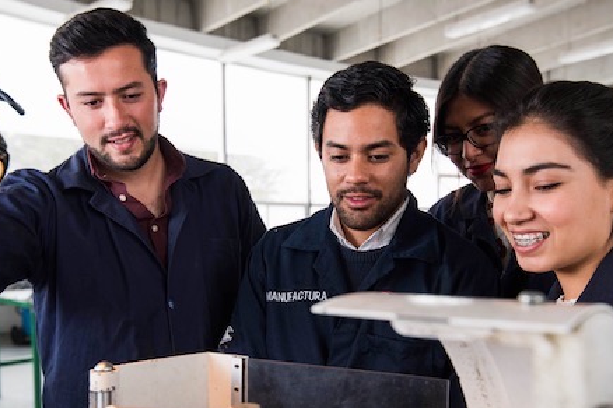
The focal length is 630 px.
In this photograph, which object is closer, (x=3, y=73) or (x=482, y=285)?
(x=482, y=285)

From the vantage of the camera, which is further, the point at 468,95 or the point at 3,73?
the point at 3,73

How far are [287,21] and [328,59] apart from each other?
127 centimetres

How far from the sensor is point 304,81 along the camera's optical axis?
8.33 meters

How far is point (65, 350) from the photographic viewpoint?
1.45m

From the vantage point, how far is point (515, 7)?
5980 mm

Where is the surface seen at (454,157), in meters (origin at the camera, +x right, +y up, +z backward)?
(0.43, 0.13, -1.84)

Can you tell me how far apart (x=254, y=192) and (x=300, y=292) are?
631 centimetres

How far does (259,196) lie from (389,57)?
8.96 feet

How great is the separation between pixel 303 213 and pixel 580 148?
24.0ft

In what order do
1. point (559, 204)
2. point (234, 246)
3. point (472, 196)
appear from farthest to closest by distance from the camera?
point (472, 196), point (234, 246), point (559, 204)

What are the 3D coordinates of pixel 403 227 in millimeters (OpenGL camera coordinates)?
(236, -58, -1515)

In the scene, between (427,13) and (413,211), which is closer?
(413,211)

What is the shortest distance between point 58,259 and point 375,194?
0.76m

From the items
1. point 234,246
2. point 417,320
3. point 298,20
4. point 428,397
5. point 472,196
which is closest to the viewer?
point 417,320

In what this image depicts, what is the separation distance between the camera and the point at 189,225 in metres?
1.58

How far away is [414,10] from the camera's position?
7407 millimetres

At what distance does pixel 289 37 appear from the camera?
296 inches

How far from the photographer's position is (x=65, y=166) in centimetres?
156

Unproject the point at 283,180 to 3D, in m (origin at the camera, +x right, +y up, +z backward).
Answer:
(-0.29, 0.28, -8.14)

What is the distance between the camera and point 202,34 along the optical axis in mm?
7033

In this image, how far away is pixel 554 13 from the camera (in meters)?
8.00

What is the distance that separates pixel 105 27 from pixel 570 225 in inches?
43.3
